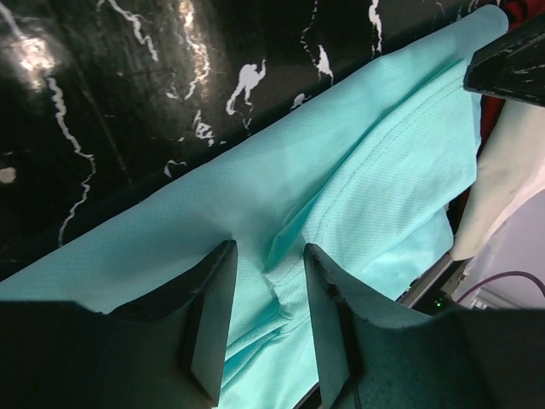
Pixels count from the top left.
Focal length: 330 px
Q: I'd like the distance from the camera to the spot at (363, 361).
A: 0.057 m
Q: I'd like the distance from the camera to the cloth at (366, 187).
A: 0.180 m
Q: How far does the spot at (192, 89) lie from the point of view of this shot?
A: 0.111 m
